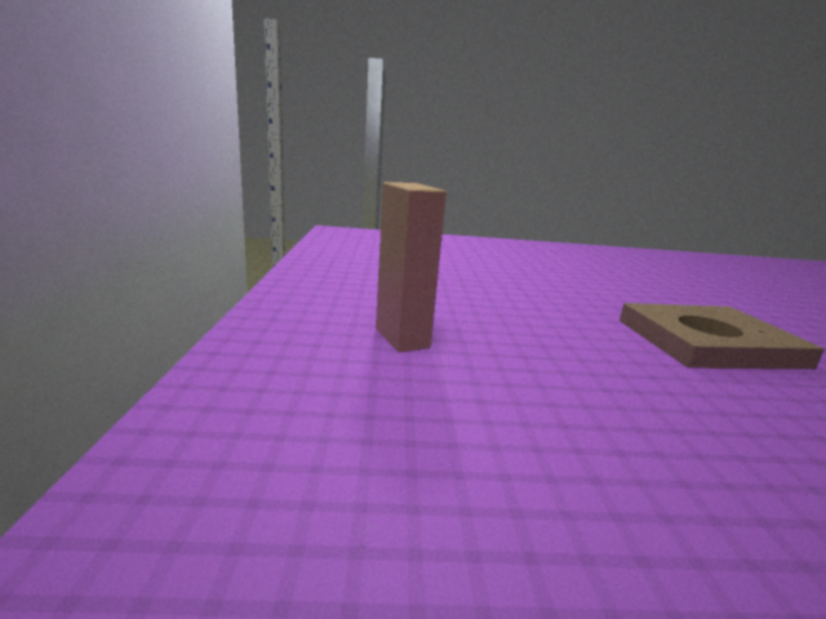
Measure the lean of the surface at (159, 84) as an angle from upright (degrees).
0
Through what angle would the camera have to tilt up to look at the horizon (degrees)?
20
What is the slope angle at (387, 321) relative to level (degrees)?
90
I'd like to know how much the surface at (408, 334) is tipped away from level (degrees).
90
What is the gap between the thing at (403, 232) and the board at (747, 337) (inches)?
7.2
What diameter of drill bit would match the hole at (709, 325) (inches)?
1.8
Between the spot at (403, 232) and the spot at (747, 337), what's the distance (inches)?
10.8
